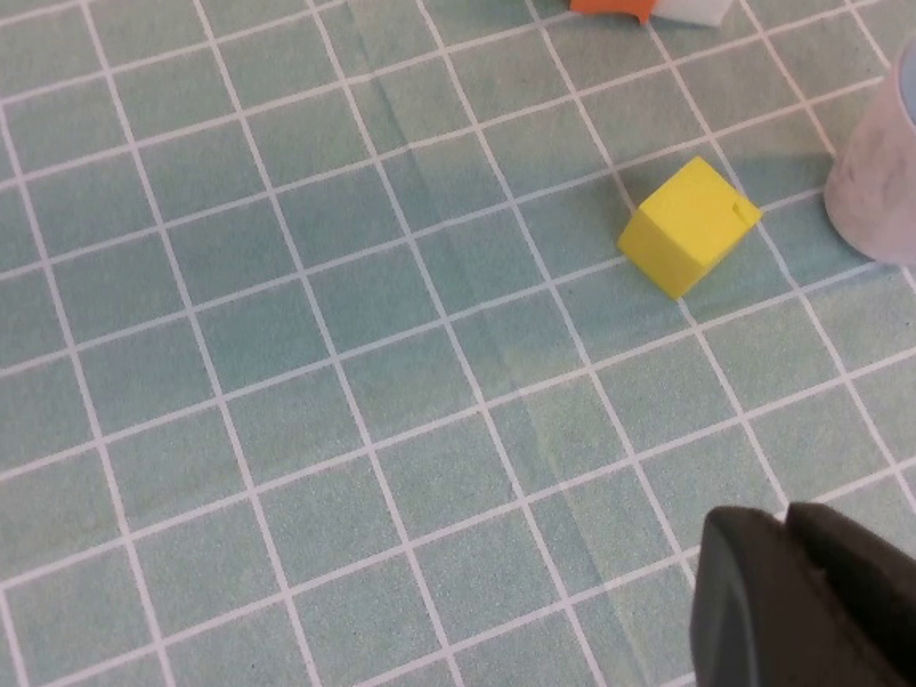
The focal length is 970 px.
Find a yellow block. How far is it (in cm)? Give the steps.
Position in the image: (694, 218)
Edges: (643, 271), (728, 185)
Size in pixels = sqrt((728 - 643)^2 + (271 - 185)^2) = 121 px
Physical size ≈ 4.7 cm
Distance = focal length * physical size / size in pixels = 970 * 4.7 / 121 = 37.7 cm
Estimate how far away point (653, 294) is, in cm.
40.4
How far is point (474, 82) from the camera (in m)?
0.438
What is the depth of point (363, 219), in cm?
41.2
